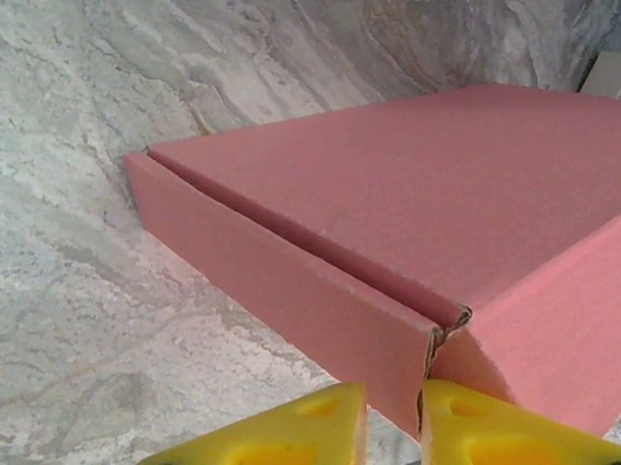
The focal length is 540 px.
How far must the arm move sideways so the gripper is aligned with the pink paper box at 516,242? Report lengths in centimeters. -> right: 2.6 centimeters
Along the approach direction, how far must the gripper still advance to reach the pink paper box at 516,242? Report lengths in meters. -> 0.028 meters
